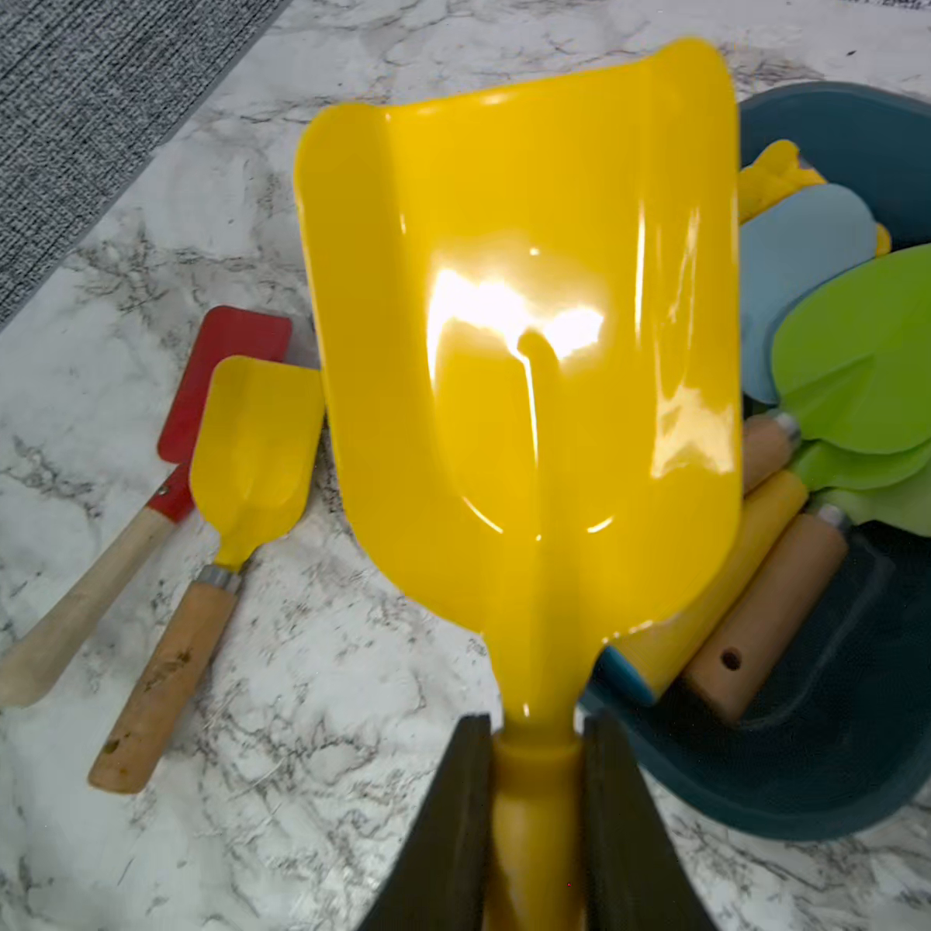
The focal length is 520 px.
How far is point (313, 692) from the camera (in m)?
0.24
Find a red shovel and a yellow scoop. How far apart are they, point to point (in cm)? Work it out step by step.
Red shovel: at (236, 331), depth: about 30.1 cm
Yellow scoop: at (520, 221), depth: about 9.9 cm
Gap in the image plane: about 17.0 cm
Depth gap = 30.1 - 9.9 = 20.2 cm
Total distance = sqrt(gap in the image plane^2 + depth gap^2) = sqrt(17.0^2 + 20.2^2) = 26.4 cm
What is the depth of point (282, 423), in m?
0.27
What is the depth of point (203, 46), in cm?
48.6
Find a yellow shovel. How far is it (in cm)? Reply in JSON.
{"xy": [261, 415], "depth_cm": 27.1}
